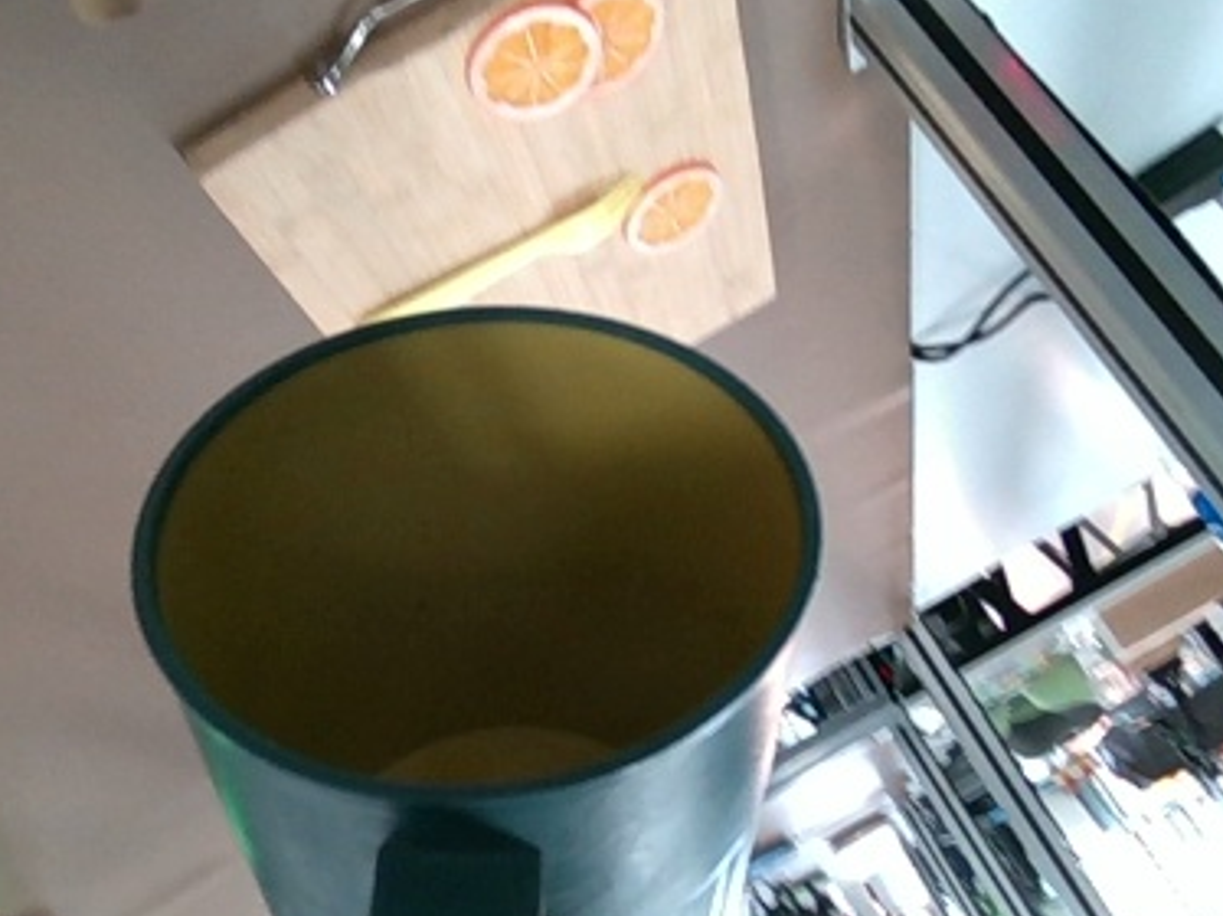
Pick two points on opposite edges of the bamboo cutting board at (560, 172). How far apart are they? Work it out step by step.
Physical size ≈ 23.6 cm
Edge pixels: (313, 320), (743, 63)
Size in pixels = √((743 − 313)² + (320 − 63)²) = 501 px
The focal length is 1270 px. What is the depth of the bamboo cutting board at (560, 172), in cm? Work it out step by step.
Distance from the camera = focal length × physical size ÷ size in pixels = 1270 × 23.6 ÷ 501 = 59.8 cm
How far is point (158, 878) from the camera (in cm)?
123.5
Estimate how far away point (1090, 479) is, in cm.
155.8
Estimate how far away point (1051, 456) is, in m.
1.404
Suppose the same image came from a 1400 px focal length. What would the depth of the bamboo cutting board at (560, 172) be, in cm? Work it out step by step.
Distance from the camera = focal length × physical size ÷ size in pixels = 1400 × 23.6 ÷ 501 = 65.9 cm
